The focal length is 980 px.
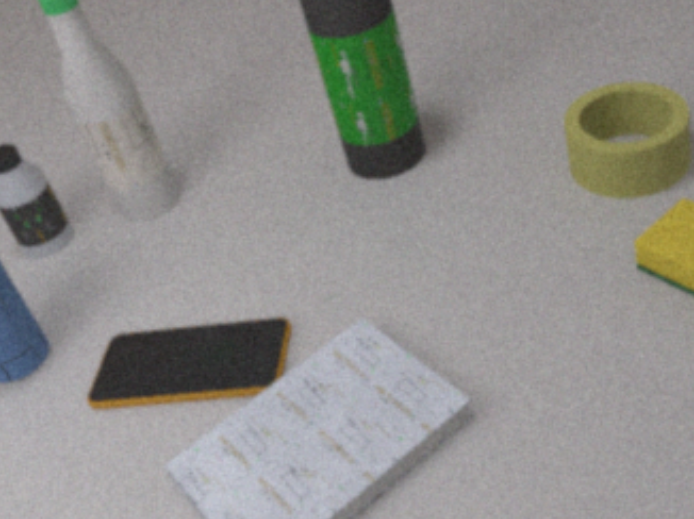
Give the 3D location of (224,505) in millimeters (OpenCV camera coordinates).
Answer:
(-78, 157, 648)

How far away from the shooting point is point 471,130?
92.0 cm

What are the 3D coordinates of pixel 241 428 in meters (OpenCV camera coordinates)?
(-0.073, 0.116, 0.692)

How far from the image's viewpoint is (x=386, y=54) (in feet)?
2.690

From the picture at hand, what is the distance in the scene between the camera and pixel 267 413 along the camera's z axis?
2.286ft

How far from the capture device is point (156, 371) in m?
0.768

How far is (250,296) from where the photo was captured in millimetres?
819

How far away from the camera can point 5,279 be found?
0.769m

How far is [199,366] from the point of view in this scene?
0.761 m

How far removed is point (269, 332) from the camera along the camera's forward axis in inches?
30.30

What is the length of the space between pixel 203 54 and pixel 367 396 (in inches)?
24.32

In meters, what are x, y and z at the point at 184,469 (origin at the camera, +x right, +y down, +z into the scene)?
(-0.110, 0.141, 0.678)

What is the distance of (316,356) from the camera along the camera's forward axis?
0.726 meters
